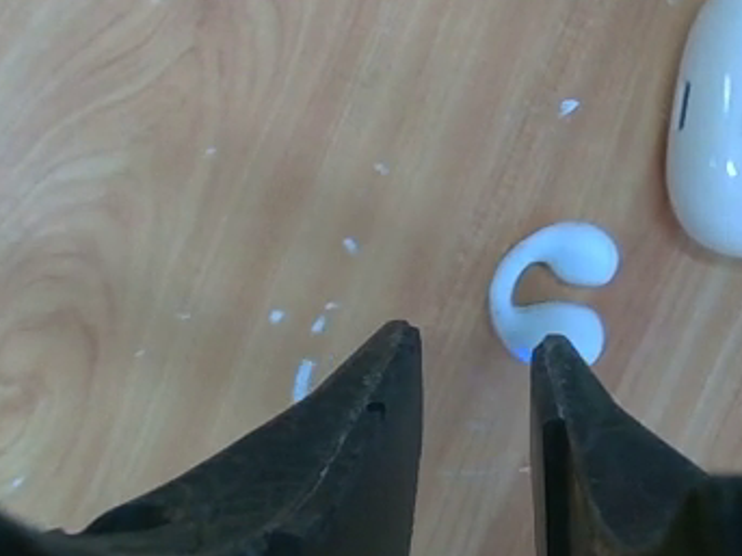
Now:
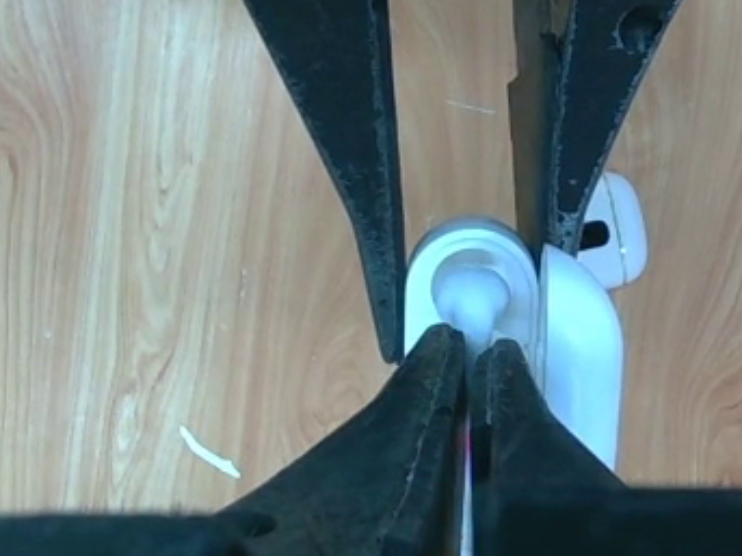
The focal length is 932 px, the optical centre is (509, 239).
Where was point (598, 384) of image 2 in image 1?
moved
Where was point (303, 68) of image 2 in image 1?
moved
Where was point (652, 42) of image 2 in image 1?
moved
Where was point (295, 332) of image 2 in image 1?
out of view
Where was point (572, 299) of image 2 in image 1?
moved
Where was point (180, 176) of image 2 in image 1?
out of view
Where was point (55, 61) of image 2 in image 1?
out of view
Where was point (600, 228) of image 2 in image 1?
out of view
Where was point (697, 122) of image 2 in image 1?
out of view
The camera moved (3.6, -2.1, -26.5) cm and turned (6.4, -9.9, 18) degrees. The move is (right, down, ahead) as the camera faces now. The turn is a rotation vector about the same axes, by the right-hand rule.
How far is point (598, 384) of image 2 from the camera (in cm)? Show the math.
Same point in image 1: it moved, so can't triangulate
Depth by eye ~ 15.2 cm
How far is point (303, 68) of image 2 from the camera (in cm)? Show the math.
Same point in image 1: it moved, so can't triangulate
Depth by eye ~ 13.6 cm
